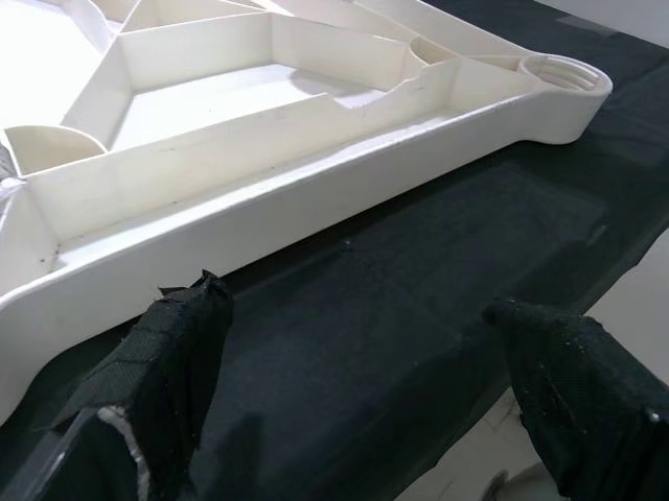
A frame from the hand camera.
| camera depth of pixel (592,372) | 7.0 centimetres |
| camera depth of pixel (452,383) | 15.2 centimetres |
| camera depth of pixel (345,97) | 27.4 centimetres |
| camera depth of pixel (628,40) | 43.5 centimetres |
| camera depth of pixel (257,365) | 14.7 centimetres |
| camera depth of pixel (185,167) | 18.8 centimetres |
